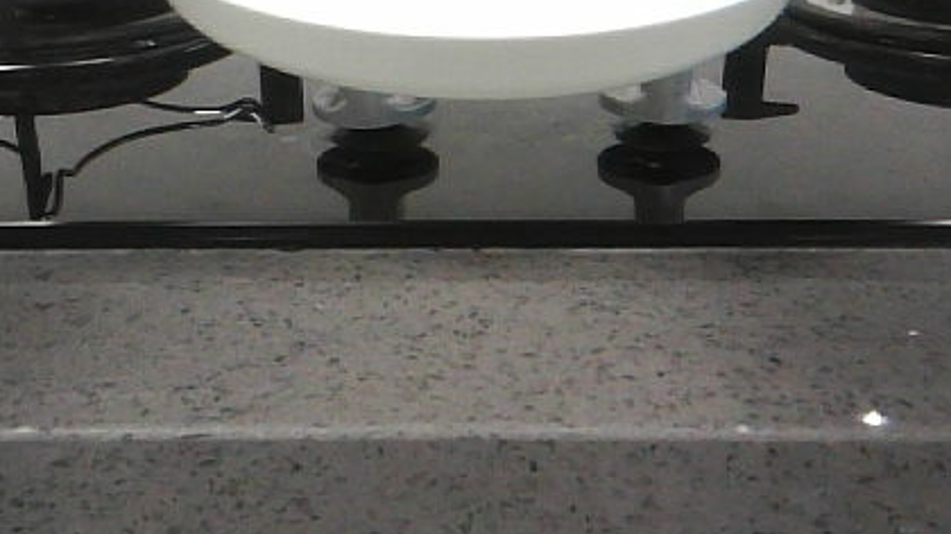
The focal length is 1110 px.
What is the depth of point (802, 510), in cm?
23.7
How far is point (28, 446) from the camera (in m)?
0.234
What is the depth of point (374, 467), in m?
0.234
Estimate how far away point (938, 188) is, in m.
0.852
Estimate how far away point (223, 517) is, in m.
0.239
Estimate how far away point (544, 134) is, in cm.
84.0
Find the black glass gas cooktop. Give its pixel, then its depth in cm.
(847, 175), 48.4 cm
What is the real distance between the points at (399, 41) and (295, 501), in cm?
9.9
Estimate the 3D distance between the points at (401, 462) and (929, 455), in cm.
11.0
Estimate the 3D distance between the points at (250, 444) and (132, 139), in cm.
66.2
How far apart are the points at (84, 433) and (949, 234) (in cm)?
22.9
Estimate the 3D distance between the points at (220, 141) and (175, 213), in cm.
7.2
